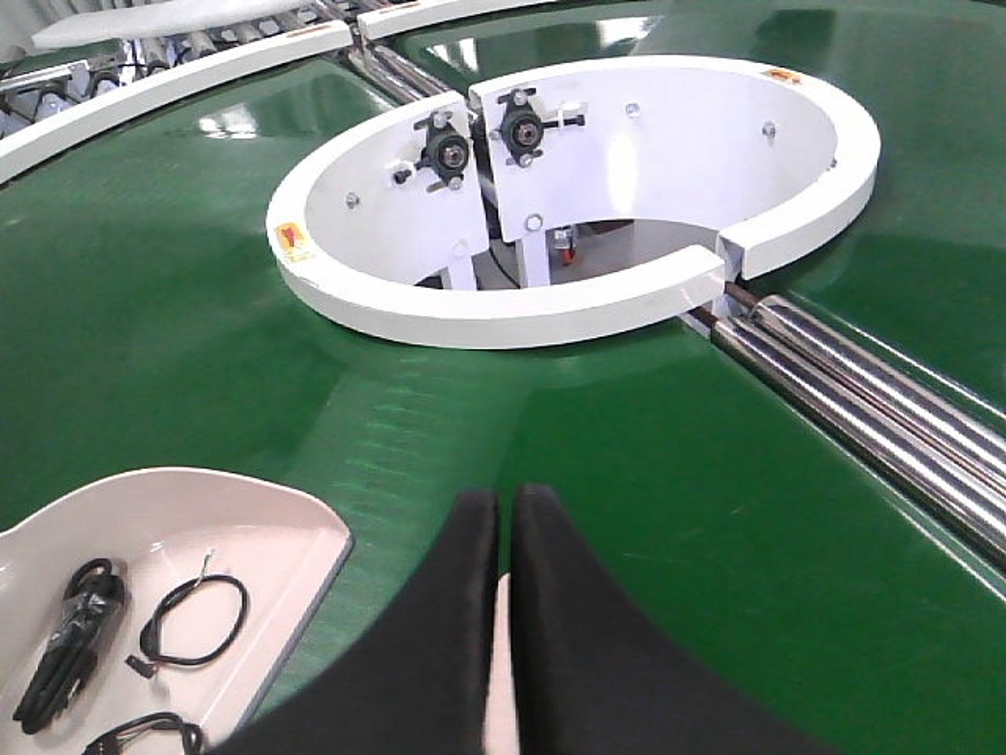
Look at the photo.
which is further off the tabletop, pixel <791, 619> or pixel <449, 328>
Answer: Pixel <449, 328>
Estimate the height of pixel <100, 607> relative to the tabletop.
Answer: 0.7 inches
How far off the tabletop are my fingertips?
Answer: 11.1 inches
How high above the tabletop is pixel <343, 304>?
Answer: 1.2 inches
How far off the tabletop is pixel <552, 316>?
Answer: 1.4 inches
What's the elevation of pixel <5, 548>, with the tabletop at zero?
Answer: 2.2 inches
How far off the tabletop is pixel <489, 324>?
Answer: 1.2 inches
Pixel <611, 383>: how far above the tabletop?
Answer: 0.0 inches
